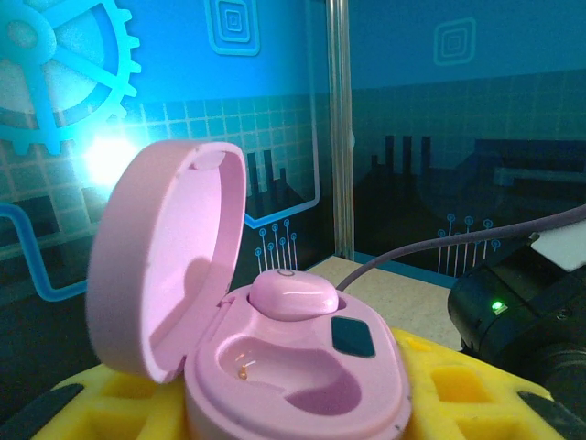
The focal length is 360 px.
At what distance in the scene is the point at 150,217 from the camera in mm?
44

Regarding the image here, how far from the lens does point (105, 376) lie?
6.3 cm

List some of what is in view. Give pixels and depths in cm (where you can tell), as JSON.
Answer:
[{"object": "pink charging case", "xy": [293, 367], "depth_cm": 6.3}, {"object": "lid", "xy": [169, 257]}]

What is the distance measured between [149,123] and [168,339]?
0.56 meters

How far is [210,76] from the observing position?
2.052ft

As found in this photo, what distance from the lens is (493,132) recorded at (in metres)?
0.66

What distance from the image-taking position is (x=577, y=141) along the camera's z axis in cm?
58.1

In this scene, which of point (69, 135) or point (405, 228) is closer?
point (69, 135)

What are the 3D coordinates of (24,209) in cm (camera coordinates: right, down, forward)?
(-35.0, -1.3, 46.0)

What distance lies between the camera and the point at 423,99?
733 mm

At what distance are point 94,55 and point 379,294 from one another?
0.64m

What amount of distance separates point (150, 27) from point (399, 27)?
48.5 centimetres

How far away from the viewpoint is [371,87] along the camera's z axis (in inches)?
31.67

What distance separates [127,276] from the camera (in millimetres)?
44

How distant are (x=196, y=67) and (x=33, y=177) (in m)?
0.30

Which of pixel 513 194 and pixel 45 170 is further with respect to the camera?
pixel 513 194

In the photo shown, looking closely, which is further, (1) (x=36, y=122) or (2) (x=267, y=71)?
(2) (x=267, y=71)

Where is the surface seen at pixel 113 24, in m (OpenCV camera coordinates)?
(-0.257, -0.278, 0.503)
